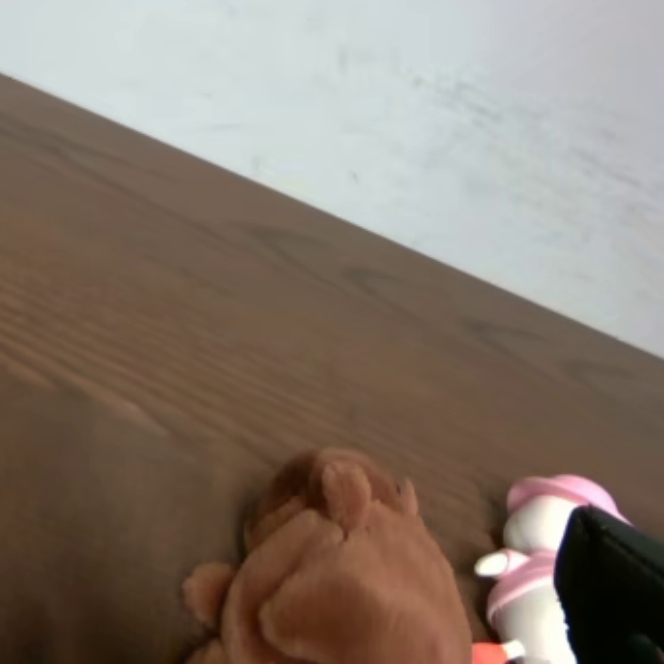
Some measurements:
approach-axis distance from fingertips to the plush at x=335, y=597 ... 2.2 inches
the plush at x=335, y=597 height off gripper centerline, wrist view ... down by 3.1 inches
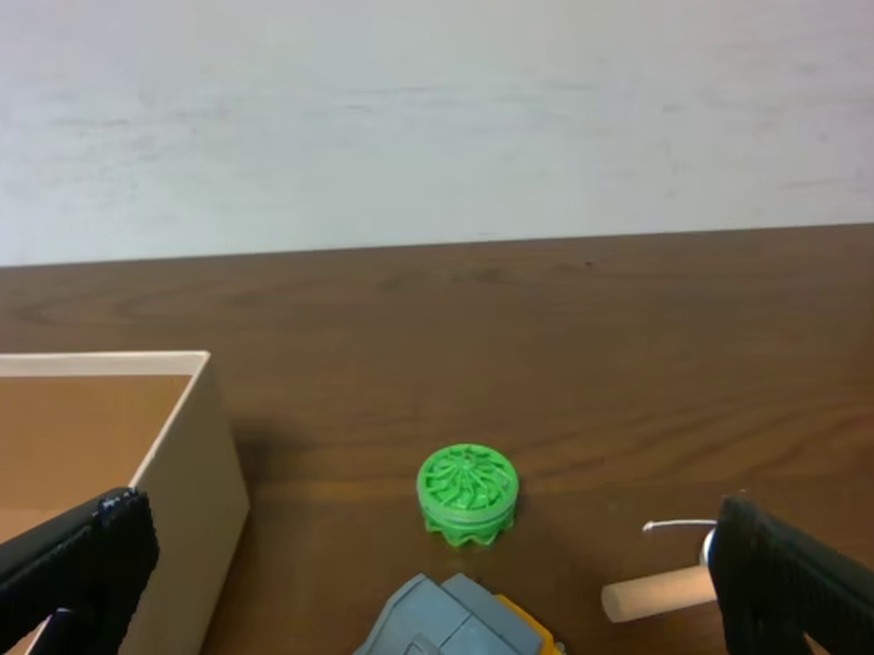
approach-axis distance from fingertips to the wooden handle ... 4.4 inches
the wooden handle height off gripper centerline, wrist view ... down by 5.5 inches
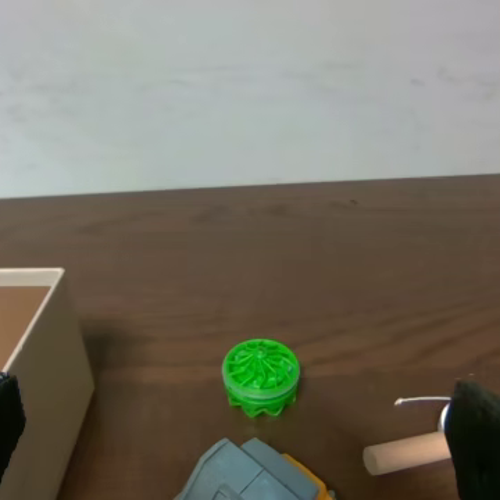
approach-axis distance from fingertips to the green ribbed disc ... 6.6 inches
the wooden handle height off gripper centerline, wrist view ... down by 5.5 inches
